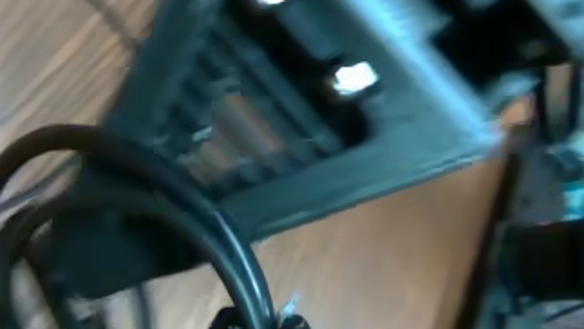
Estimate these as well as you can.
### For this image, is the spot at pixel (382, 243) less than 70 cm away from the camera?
yes

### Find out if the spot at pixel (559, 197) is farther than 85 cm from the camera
no

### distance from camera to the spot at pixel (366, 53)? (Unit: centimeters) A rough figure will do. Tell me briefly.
About 10 cm.

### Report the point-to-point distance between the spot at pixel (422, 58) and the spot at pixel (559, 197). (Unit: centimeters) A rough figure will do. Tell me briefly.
Somewhere around 53 cm.

